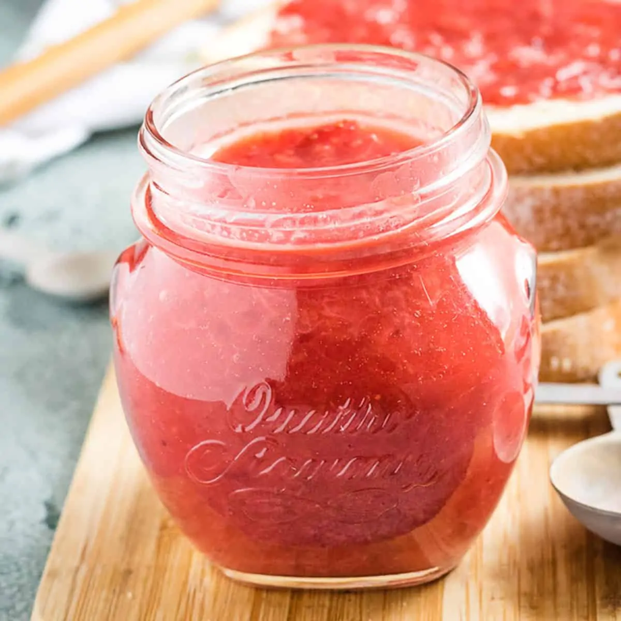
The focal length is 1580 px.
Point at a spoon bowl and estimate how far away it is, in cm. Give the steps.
Location: (73, 275)
Edge pixels: (25, 277), (111, 272)
Size in the image = sqrt((111 - 25)^2 + (277 - 272)^2) = 86 px
Real size: about 2.4 cm
Depth = focal length * real size / size in the image = 1580 * 2.4 / 86 = 44.1 cm
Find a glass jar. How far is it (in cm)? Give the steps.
Location: (327, 325)
Edge pixels: (308, 49), (342, 586)
Size in the image = sqrt((342 - 308)^2 + (586 - 49)^2) = 538 px
Real size: about 10.0 cm
Depth = focal length * real size / size in the image = 1580 * 10.0 / 538 = 29.4 cm
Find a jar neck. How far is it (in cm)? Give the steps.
Location: (323, 194)
Edge pixels: (139, 185), (487, 148)
Size in the image = sqrt((487 - 139)^2 + (185 - 148)^2) = 350 px
Real size: about 6.5 cm
Depth = focal length * real size / size in the image = 1580 * 6.5 / 350 = 29.3 cm
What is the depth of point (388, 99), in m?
0.329
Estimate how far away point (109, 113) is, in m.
0.537
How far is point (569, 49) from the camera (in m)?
0.393
